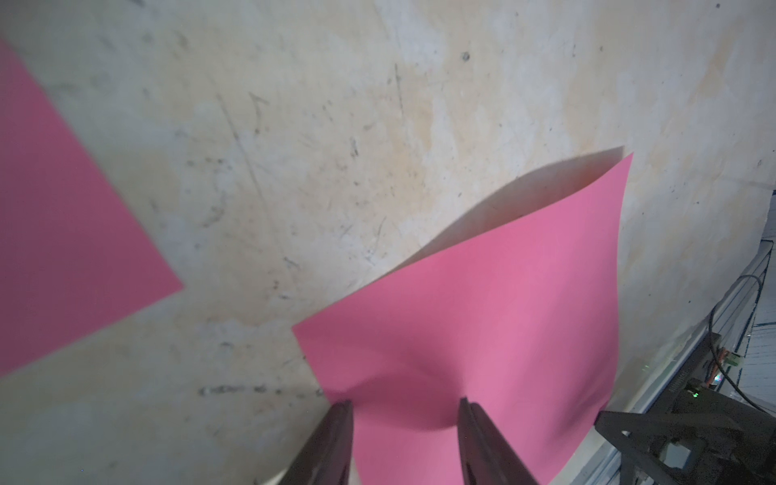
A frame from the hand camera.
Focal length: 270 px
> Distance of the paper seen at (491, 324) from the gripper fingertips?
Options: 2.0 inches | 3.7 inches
2.0 inches
